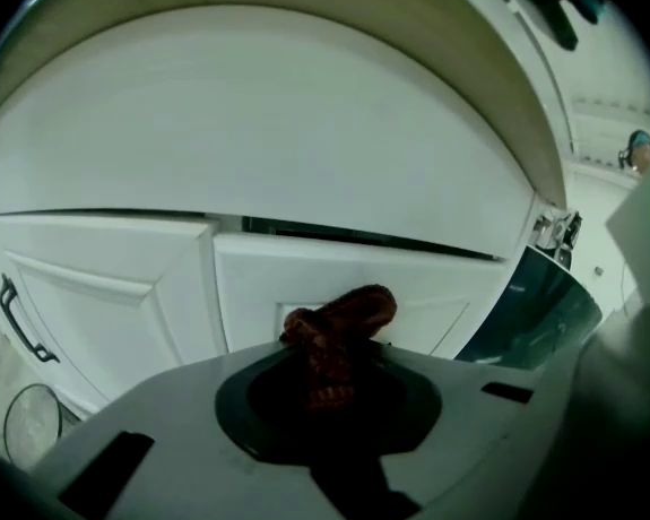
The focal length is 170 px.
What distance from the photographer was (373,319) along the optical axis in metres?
0.103

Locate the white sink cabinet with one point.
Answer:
[113,297]

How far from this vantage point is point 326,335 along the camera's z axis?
96 mm

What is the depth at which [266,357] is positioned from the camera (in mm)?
76

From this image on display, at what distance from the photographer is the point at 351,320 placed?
0.332 ft

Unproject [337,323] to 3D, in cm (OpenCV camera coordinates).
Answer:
(0.8, 3.8, 9.9)

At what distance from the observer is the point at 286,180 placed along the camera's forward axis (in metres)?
0.072

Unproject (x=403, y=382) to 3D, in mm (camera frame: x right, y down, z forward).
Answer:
(32, 50, 58)

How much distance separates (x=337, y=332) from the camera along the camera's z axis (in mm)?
97

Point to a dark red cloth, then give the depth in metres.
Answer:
(345, 311), 0.101 metres

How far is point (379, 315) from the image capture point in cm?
10.4

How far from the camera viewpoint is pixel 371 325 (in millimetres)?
104

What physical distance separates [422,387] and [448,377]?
13 millimetres
